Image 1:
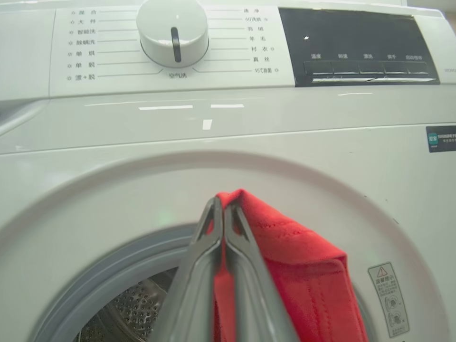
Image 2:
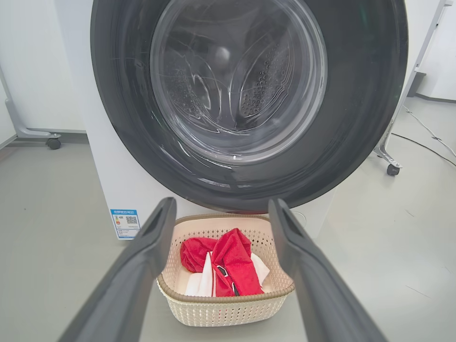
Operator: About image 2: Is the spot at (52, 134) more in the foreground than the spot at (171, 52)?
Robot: no
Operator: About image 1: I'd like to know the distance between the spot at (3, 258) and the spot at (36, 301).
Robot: 38 mm
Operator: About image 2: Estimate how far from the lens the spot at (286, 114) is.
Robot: 483 mm
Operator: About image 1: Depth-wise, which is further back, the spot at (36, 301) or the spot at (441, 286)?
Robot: the spot at (441, 286)
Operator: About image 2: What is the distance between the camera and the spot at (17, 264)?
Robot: 554 mm
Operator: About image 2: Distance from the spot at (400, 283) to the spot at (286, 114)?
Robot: 555 mm
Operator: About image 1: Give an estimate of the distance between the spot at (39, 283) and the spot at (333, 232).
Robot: 220 mm
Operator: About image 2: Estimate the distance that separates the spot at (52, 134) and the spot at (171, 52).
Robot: 1021 mm
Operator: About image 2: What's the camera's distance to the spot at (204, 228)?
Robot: 570 mm
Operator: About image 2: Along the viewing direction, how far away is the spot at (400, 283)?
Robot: 597 mm
